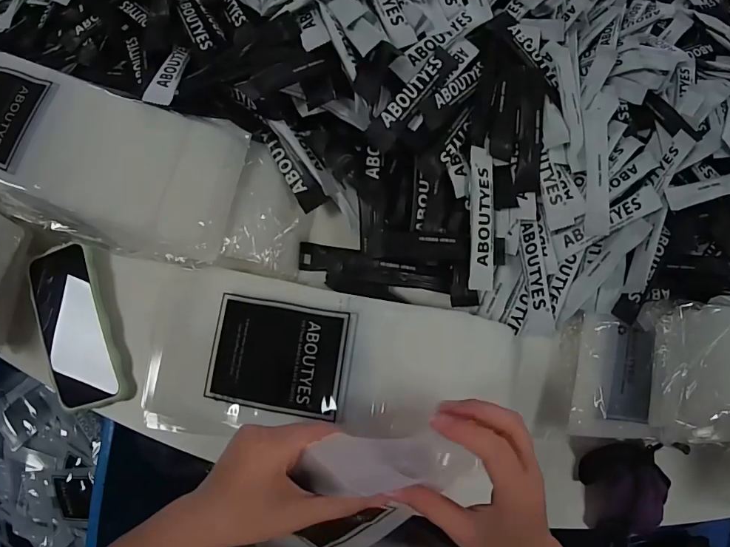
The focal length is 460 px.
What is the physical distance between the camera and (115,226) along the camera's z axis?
0.32 m

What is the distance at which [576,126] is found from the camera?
37.4 centimetres

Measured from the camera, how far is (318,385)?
0.34 meters

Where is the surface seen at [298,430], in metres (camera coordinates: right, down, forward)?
(-0.036, 0.086, 0.235)

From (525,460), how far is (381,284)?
0.20 meters

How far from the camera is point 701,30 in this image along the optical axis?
39.2 cm

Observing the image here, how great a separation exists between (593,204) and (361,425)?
0.28m

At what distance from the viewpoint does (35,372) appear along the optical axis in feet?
1.13

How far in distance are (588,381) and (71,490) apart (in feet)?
2.61

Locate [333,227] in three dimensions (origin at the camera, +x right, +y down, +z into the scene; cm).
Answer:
(-2.8, -4.1, 40.0)

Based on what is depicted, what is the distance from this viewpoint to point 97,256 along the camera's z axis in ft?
1.22

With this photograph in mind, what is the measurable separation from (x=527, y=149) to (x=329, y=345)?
0.799 ft

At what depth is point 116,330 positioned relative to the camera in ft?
1.21

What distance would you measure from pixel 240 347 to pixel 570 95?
36.7 centimetres

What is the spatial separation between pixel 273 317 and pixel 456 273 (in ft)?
0.52

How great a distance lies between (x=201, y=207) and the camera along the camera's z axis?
1.128ft

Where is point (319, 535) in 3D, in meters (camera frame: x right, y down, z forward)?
(-0.036, 0.209, 0.314)

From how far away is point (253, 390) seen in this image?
337mm
